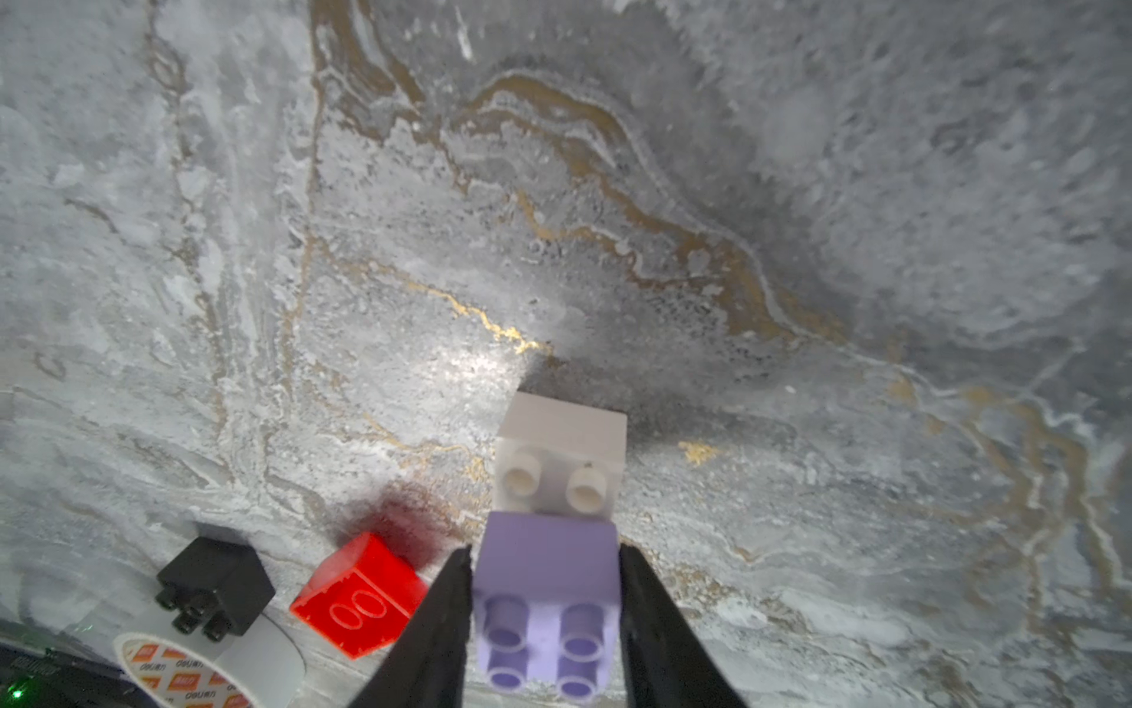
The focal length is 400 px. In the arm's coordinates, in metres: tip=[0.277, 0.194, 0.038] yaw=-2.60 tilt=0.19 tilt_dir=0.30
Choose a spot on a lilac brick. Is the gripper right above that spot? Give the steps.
Lilac brick: at (545, 602)
Going straight down, the gripper lands at: (552, 572)
Offset right in the picture ~ 0.001 m
Offset up in the picture ~ 0.009 m (measured parallel to the ground, though from here the point appears below the landing spot)
Picture right, in the arm's axes = (cos(yaw), sin(yaw)) = (cos(-2.60), sin(-2.60)) = (-0.857, -0.516)
Picture up, in the arm's axes = (-sin(yaw), cos(yaw)) = (0.516, -0.857)
Move = offset right * picture right + offset up * picture up = 0.001 * (-0.857, -0.516) + 0.009 * (0.516, -0.857) = (0.004, -0.008) m
New position = tip + move = (0.277, 0.194) + (0.004, -0.008) = (0.281, 0.186) m
Distance to move = sqrt(0.004**2 + (-0.008)**2) = 0.009 m
Lined up (within 0.02 m)? 0.009 < 0.02, so yes
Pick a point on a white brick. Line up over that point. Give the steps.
White brick: at (559, 448)
Going straight down, the gripper lands at: (552, 572)
Offset right in the picture ~ -0.001 m
Offset up in the picture ~ 0.026 m
Picture right, in the arm's axes = (cos(yaw), sin(yaw)) = (cos(-2.60), sin(-2.60)) = (-0.857, -0.516)
Picture up, in the arm's axes = (-sin(yaw), cos(yaw)) = (0.516, -0.857)
Move = offset right * picture right + offset up * picture up = -0.001 * (-0.857, -0.516) + 0.026 * (0.516, -0.857) = (0.014, -0.022) m
New position = tip + move = (0.277, 0.194) + (0.014, -0.022) = (0.291, 0.172) m
Distance to move = sqrt(0.014**2 + (-0.022)**2) = 0.026 m
Lined up before moving (within 0.02 m)? 0.026 >= 0.02, so no
